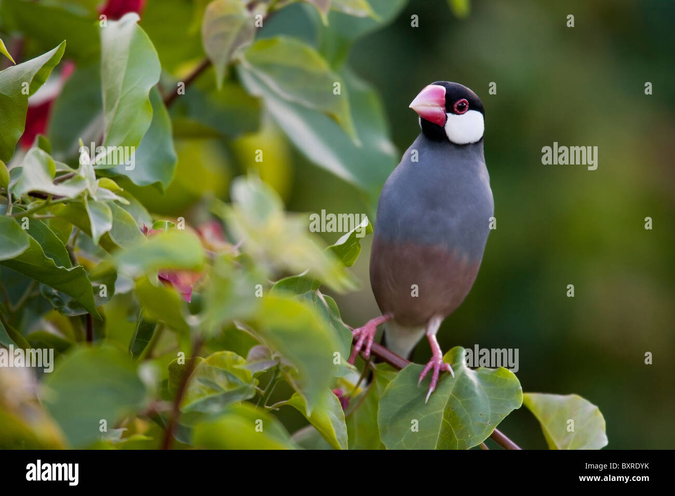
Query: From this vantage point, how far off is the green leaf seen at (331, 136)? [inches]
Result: 18.0
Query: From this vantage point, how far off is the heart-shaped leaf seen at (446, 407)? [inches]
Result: 13.2
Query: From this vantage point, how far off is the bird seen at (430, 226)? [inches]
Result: 16.6
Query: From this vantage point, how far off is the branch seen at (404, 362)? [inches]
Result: 14.3
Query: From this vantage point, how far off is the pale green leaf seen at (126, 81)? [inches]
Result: 12.7
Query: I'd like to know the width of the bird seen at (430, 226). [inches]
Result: 1.7
